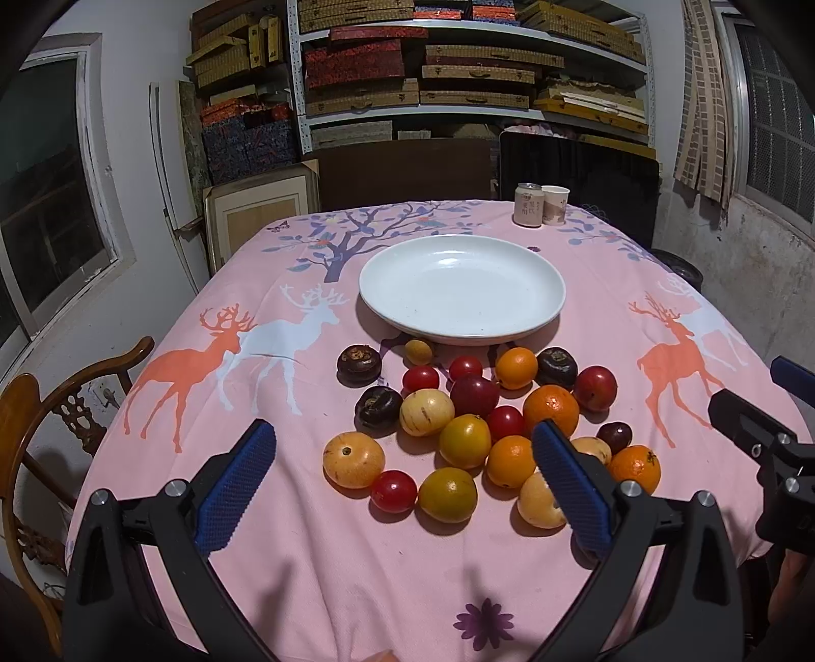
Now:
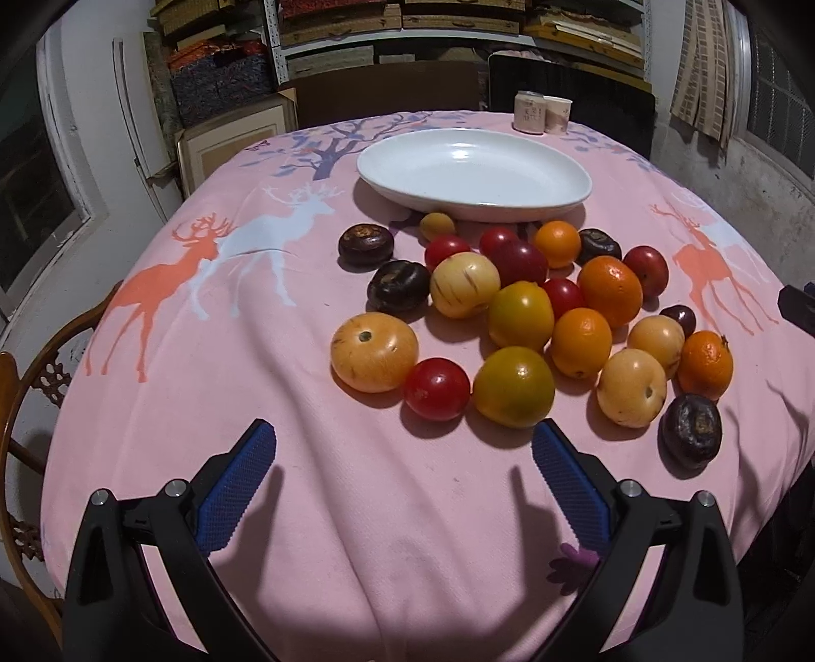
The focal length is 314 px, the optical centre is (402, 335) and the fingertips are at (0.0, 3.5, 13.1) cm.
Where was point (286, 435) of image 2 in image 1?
[289, 510]
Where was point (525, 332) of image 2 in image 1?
[462, 455]
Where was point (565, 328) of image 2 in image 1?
[497, 452]
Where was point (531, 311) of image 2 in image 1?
[469, 440]
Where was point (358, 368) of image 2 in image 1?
[339, 474]
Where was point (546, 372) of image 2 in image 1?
[473, 486]
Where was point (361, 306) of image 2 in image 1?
[351, 419]
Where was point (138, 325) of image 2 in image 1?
[173, 403]
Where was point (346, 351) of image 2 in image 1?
[333, 460]
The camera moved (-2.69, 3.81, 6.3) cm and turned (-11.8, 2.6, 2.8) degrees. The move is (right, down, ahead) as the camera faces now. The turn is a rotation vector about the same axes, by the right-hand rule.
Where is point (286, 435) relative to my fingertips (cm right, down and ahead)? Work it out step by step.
Match in image 1: (289, 510)
Lens distortion: too large to triangulate
Estimated depth: about 13.9 cm
Right of the camera: about -5.6 cm
Down from the camera: about 4.8 cm
From the fingertips = (right, down, depth) - fingertips = (-5.6, 4.8, 13.9) - (0.0, 3.5, 13.1) = (-5.6, 1.3, 0.8) cm
Is that point where the fingertips would close? no
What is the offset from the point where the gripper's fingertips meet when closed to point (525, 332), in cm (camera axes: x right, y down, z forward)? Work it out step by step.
Match in image 1: (462, 455)
Lens distortion: small
With the camera's turn undone = (462, 455) rotated by (11.8, -2.6, -2.8) degrees = (448, 382)
Shift in x = 448 - 525 = -77 px
Pixels from centre = 448 - 402 = 46 px
Depth = (focal length * move right - pixels from centre * move ahead) / shift = (314 * (-2.69) - 46 * 6.3) / (-77) = (-844.66 - 289.8) / (-77) = -1134.46 / (-77) = 14.7 cm
Right of the camera: about 6.1 cm
Down from the camera: about -0.1 cm
From the fingertips = (right, down, depth) - fingertips = (6.1, -0.1, 14.7) - (0.0, 3.5, 13.1) = (6.1, -3.6, 1.6) cm
Is that point where the fingertips would close? no
